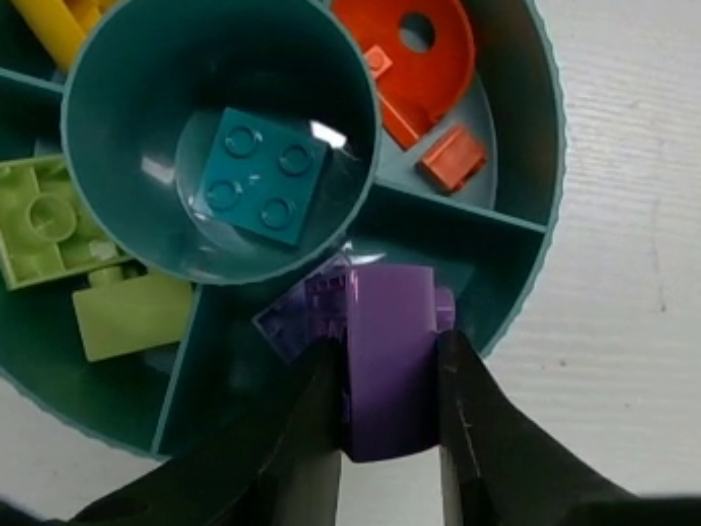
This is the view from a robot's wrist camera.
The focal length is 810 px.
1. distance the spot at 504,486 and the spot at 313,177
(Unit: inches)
around 6.1 in
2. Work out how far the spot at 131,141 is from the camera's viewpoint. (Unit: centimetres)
around 18.8 cm
